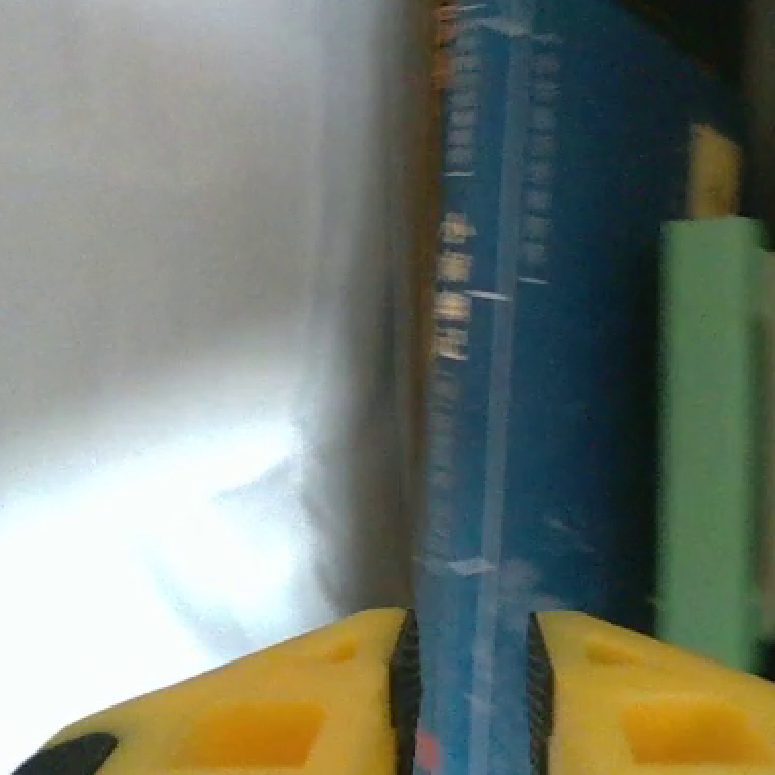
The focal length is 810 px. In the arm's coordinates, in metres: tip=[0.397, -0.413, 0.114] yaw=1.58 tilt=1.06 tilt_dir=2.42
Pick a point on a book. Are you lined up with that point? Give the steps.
Book: at (526, 514)
Going straight down, the gripper lands at: (81, 611)
Offset right in the picture: about 0.060 m
Offset up in the picture: about 0.018 m
Picture right, in the arm's axes = (cos(yaw), sin(yaw)) = (cos(1.58), sin(1.58)) = (-0.009, 1.000)
Picture up, in the arm's axes = (-sin(yaw), cos(yaw)) = (-1.000, -0.009)
Move = offset right * picture right + offset up * picture up = 0.060 * (-0.009, 1.000) + 0.018 * (-1.000, -0.009) = (-0.019, 0.060) m
Goal = tip + move = (0.397, -0.413) + (-0.019, 0.060) = (0.378, -0.353) m
Distance to move = sqrt((-0.019)^2 + 0.060^2) = 0.063 m
Lined up (within 0.02 m)? 0.063 >= 0.02, so no
